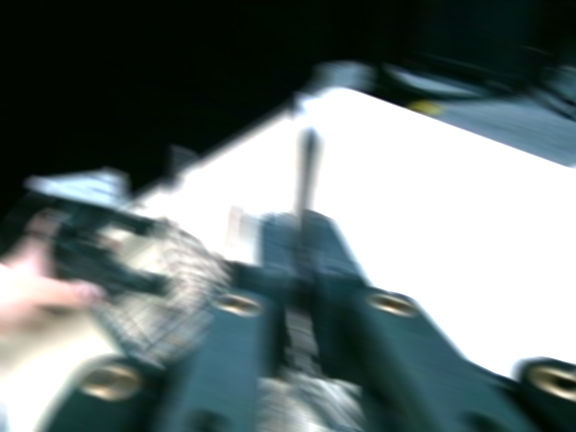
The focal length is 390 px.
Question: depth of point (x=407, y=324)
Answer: about 66 mm

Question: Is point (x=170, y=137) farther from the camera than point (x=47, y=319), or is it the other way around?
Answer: point (x=170, y=137)

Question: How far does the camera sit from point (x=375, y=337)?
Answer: about 65 mm

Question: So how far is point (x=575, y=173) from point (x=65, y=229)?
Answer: about 532 mm

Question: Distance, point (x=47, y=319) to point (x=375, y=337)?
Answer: about 447 mm

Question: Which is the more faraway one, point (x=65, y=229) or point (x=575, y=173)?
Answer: point (x=575, y=173)

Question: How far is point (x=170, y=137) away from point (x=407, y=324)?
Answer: about 1131 mm

